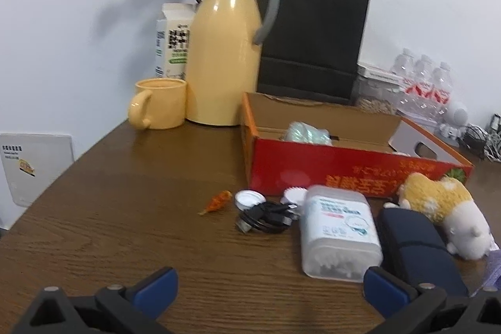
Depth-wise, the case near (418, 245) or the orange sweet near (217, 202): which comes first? the case
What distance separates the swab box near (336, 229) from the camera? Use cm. 23.3 cm
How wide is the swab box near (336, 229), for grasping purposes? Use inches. 2.6 in
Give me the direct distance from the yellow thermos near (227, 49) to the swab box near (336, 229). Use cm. 38.2 cm
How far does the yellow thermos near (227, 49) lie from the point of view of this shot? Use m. 0.456 m
